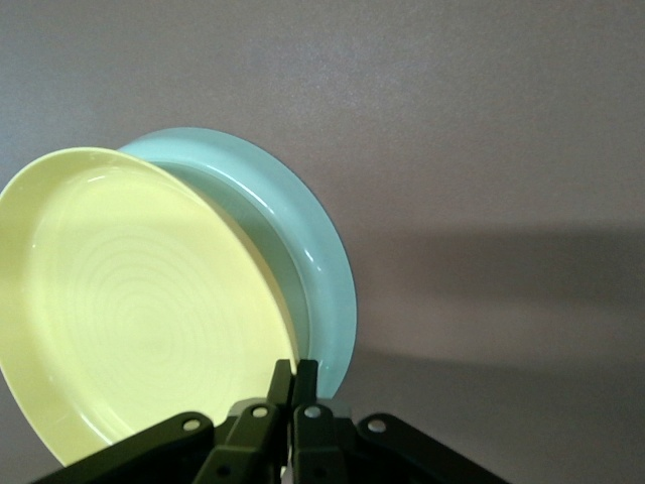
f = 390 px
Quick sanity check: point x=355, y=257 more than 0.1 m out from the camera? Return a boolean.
true
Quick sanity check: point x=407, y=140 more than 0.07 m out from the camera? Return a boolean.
true
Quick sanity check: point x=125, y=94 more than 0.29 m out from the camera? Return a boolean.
false
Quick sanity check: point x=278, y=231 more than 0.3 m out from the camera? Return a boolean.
false
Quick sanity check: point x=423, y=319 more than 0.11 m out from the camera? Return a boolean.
true
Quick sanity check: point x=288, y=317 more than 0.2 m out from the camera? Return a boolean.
false
